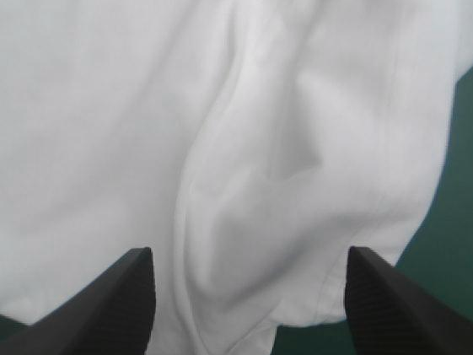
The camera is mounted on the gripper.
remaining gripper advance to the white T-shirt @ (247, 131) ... 0.073 m
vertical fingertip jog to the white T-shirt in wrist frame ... 0.023 m up
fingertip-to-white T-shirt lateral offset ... 0.001 m right
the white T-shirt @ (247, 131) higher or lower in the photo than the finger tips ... higher
